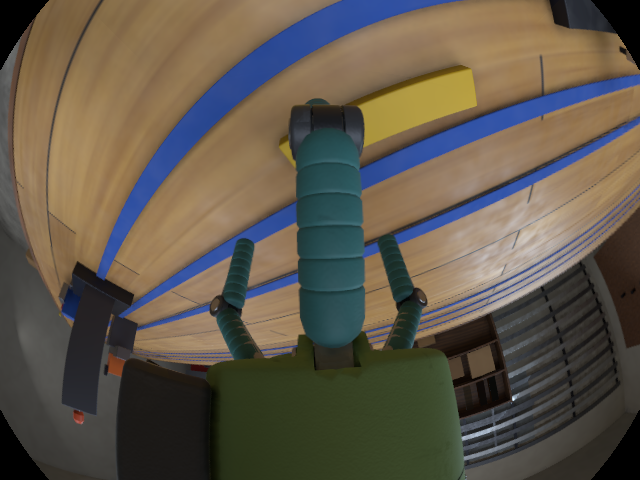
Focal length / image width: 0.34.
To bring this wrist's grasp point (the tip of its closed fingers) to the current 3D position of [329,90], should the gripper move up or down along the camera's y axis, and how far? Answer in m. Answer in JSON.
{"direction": "up", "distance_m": 0.106}

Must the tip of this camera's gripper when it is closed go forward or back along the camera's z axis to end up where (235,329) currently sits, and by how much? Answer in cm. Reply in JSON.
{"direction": "back", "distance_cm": 3.3}

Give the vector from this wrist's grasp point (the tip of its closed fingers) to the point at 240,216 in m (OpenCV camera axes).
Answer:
(-0.098, -0.011, 0.132)

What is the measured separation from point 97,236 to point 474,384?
377.0 centimetres

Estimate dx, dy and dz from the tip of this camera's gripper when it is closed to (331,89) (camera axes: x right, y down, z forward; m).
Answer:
(0.012, -0.107, 0.023)

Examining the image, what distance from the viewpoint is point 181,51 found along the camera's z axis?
4.09 inches

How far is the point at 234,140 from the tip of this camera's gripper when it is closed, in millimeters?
121

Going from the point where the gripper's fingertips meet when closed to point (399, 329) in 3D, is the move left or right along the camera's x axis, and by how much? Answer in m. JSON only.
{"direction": "right", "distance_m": 0.041}

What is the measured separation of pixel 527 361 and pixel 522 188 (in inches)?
173.71

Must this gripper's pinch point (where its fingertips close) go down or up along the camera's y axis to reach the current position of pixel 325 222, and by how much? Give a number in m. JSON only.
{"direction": "down", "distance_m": 0.016}

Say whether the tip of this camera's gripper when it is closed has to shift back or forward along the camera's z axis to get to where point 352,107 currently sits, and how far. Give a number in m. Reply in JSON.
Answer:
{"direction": "back", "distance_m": 0.088}

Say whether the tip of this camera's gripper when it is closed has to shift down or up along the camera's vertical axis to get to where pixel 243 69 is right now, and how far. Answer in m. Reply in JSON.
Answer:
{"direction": "up", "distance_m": 0.113}

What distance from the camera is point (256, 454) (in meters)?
0.025

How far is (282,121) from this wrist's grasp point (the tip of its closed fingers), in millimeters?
102

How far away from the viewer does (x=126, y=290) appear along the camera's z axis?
0.426 meters

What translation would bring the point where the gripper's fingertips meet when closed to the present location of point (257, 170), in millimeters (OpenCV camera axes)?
(-63, -53, 83)

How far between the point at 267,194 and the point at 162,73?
174mm

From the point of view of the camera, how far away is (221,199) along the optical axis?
23.7 centimetres

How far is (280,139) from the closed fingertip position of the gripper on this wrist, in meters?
0.096

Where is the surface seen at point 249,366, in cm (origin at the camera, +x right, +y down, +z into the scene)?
(-1.5, 2.6, 3.8)
